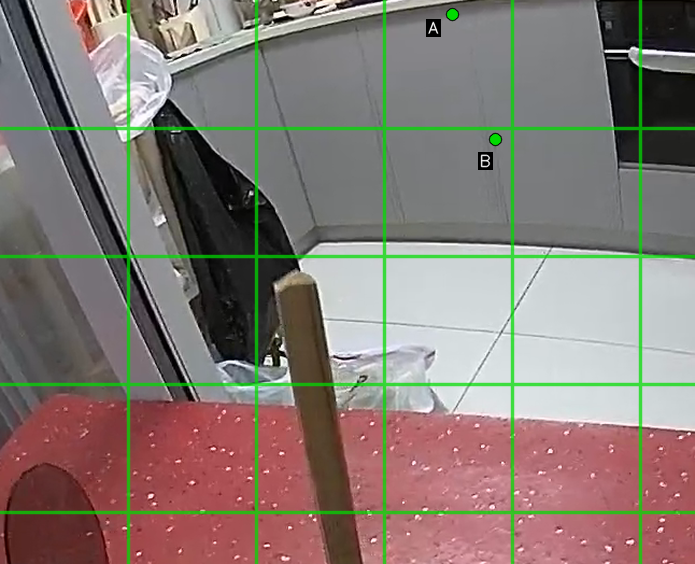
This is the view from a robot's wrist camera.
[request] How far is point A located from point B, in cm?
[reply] 38 centimetres
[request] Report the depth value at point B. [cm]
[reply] 183 centimetres
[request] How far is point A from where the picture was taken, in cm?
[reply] 170 centimetres
